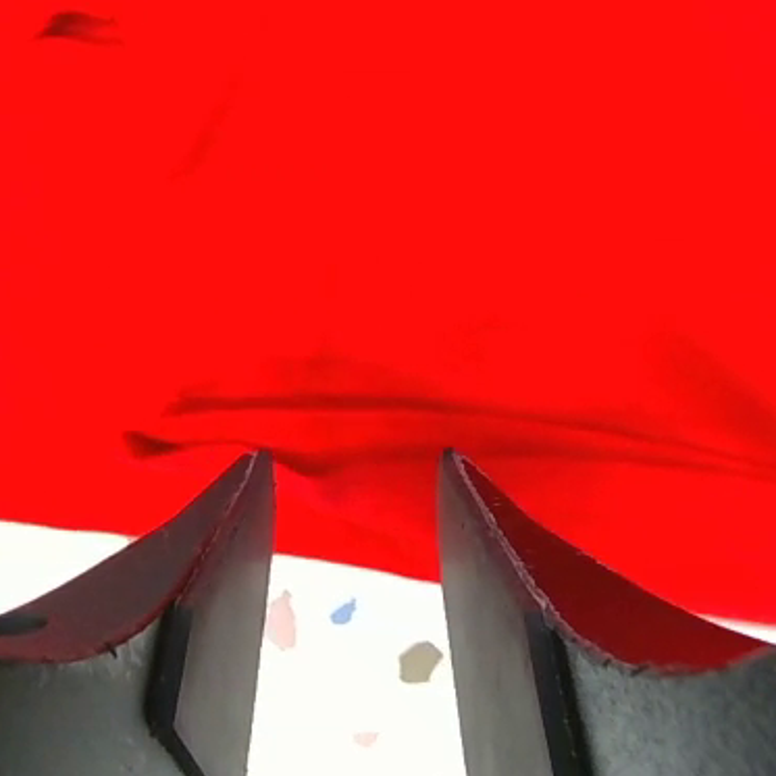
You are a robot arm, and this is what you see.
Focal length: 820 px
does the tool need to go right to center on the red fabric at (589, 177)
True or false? true
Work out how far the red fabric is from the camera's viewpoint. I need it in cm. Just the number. 17.3
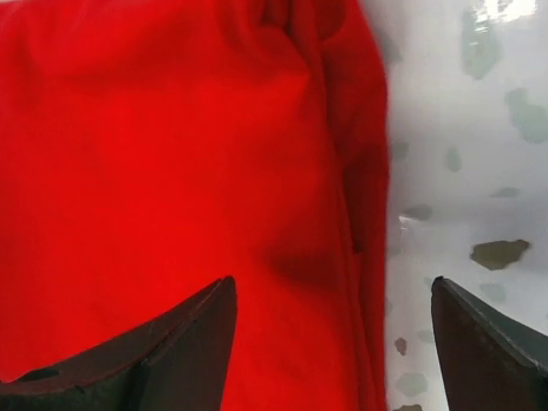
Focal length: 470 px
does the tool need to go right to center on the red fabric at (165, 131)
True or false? false
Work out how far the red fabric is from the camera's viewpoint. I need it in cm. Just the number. 16.3
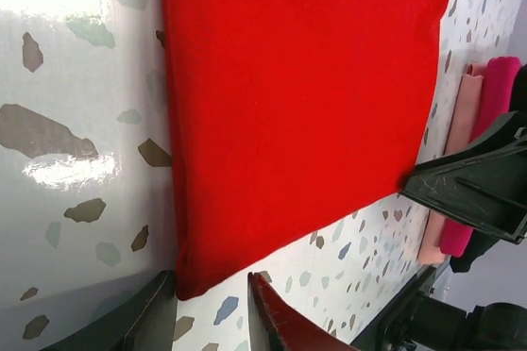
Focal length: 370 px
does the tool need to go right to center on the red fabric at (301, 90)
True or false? true
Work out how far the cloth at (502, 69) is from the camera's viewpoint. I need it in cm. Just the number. 37.5
